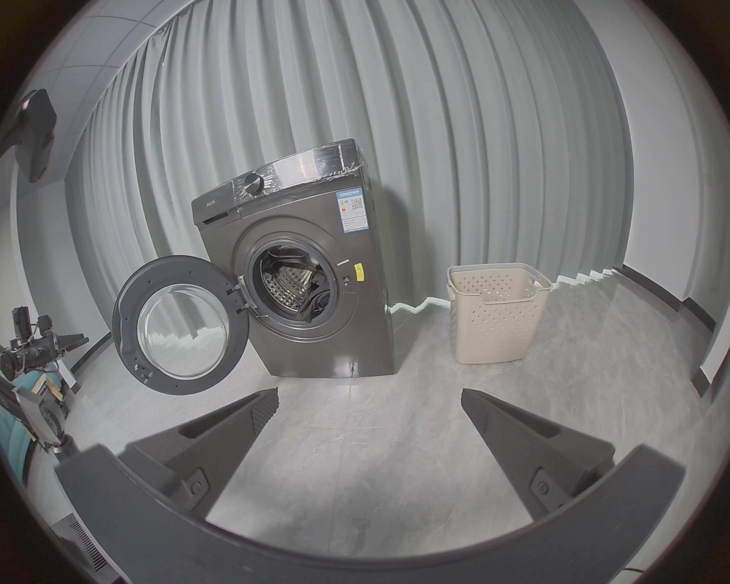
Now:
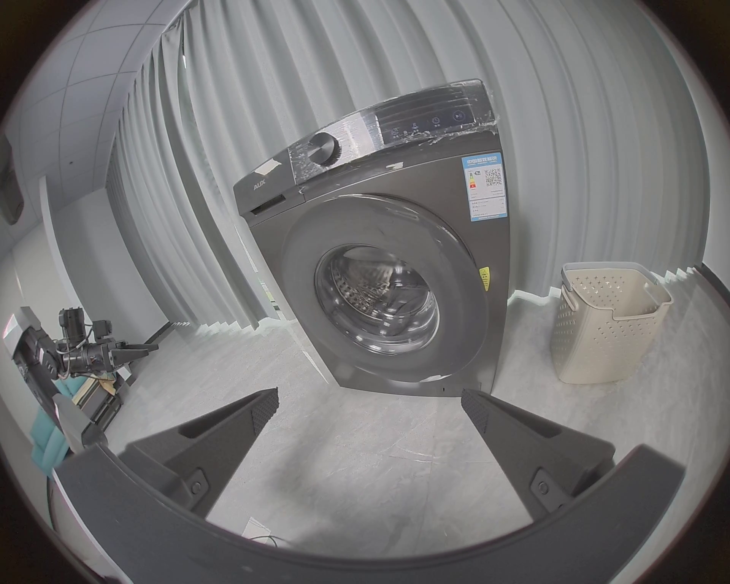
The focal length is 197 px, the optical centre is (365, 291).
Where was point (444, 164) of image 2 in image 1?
[325, 196]
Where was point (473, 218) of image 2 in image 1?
[345, 230]
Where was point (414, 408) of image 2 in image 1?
[331, 388]
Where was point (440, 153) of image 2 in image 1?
[323, 190]
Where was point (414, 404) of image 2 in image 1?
[331, 385]
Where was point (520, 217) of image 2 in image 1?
[425, 233]
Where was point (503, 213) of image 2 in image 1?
[365, 227]
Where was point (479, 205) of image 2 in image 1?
[348, 222]
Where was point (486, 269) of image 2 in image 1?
[359, 265]
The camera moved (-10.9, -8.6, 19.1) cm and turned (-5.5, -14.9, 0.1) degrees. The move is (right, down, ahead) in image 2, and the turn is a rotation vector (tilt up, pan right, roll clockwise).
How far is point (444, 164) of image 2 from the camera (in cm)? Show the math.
Match in image 1: (325, 196)
Lens distortion: too large to triangulate
Depth by eye ≈ 27.5 cm
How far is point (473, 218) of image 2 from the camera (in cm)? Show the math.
Match in image 1: (345, 230)
Lens distortion: too large to triangulate
Depth by eye ≈ 30.7 cm
